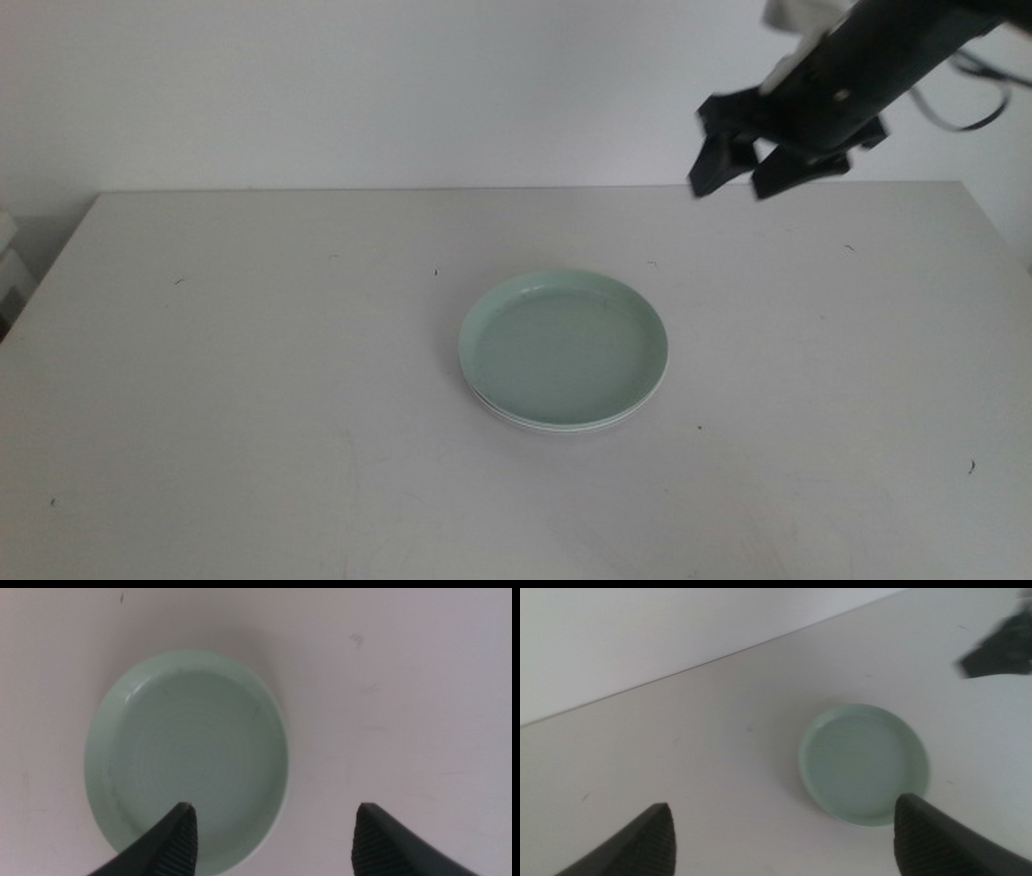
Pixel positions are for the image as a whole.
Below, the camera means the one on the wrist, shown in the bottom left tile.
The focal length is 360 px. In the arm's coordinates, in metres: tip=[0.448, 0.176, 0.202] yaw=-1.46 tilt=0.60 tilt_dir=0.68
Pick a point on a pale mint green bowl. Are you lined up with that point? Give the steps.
Pale mint green bowl: pixel (188, 755)
Where the gripper would land, going straight down: (343, 803)
Offset right in the picture ~ -0.132 m
Offset up in the picture ~ 0.039 m
Picture right, in the arm's axes = (cos(yaw), sin(yaw)) = (cos(-1.46), sin(-1.46)) = (0.111, -0.994)
Picture up, in the arm's axes = (-sin(yaw), cos(yaw)) = (0.994, 0.111)
Move = offset right * picture right + offset up * picture up = -0.132 * (0.111, -0.994) + 0.039 * (0.994, 0.111) = (0.024, 0.136) m
Goal = tip + move = (0.448, 0.176) + (0.024, 0.136) = (0.472, 0.312) m
Distance to move = sqrt(0.024**2 + 0.136**2) = 0.138 m
Lined up (within 0.02 m)? 0.138 >= 0.02, so no
